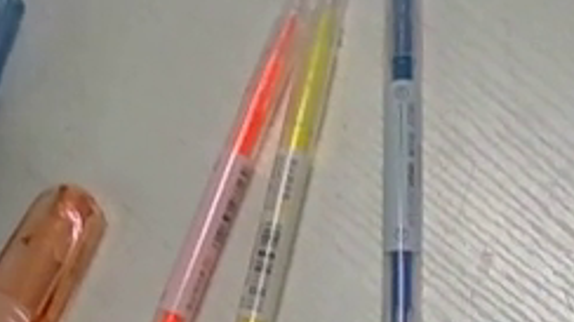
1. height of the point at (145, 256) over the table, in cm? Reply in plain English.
Its height is 0.0 cm.
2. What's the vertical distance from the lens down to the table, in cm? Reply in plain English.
The camera is at 23.9 cm.
